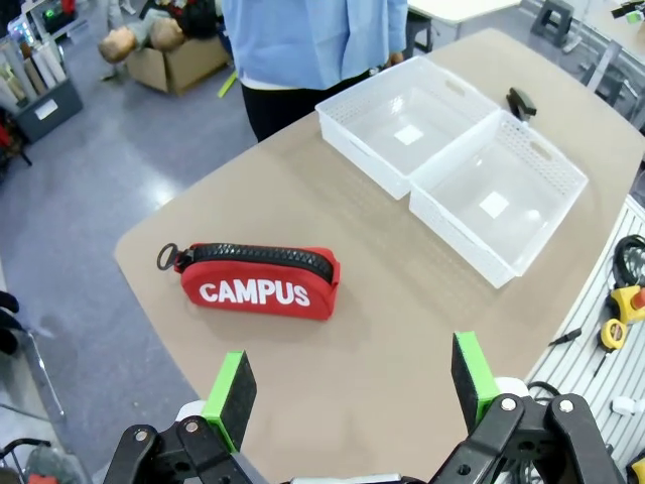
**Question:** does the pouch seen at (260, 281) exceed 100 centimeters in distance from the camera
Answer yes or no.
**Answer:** No.

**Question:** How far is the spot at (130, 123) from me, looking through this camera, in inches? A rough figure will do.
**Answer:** About 80 inches.

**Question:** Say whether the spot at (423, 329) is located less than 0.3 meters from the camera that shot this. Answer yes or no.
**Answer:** No.

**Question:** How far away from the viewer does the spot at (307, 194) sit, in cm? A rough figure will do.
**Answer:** About 60 centimeters.

